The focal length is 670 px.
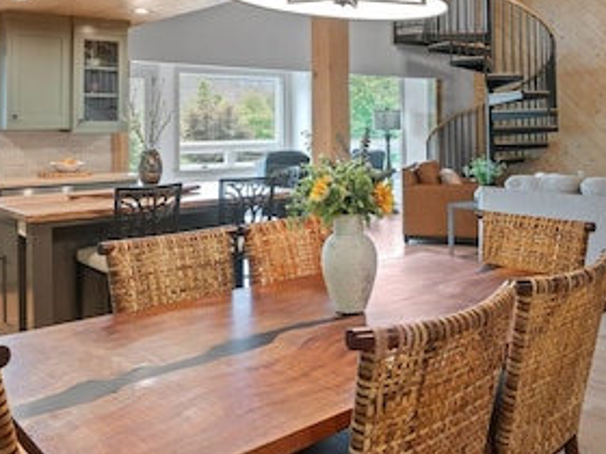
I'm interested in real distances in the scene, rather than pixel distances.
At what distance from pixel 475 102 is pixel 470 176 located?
1.96 m

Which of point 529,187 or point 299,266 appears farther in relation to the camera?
point 529,187

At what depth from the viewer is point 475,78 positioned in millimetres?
9453

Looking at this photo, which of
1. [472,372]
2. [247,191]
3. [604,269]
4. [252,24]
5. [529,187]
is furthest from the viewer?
[252,24]

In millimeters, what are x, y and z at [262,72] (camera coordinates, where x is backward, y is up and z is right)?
(-8232, 1945, -496)

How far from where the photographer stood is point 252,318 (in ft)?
6.78

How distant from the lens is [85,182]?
19.0ft

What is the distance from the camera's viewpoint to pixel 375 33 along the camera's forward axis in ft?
29.9

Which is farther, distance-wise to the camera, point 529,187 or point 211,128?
point 211,128

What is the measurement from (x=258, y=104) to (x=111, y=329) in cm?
676

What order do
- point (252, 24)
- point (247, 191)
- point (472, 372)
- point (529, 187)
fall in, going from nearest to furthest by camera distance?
point (472, 372), point (247, 191), point (529, 187), point (252, 24)

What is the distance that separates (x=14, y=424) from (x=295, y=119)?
7.65 m

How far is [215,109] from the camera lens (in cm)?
806

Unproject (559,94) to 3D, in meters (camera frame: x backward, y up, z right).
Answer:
(-8.55, 1.75, 3.35)

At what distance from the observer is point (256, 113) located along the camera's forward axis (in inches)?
333

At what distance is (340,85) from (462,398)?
2.97 m

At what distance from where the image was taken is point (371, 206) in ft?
6.72

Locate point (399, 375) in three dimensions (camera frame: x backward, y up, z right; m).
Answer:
(-1.30, -0.27, 0.18)

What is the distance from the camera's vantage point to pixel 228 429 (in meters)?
1.36

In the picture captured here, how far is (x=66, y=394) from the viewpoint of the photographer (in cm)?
155

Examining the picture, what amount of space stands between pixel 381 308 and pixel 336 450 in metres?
0.49

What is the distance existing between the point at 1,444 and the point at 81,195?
3313mm
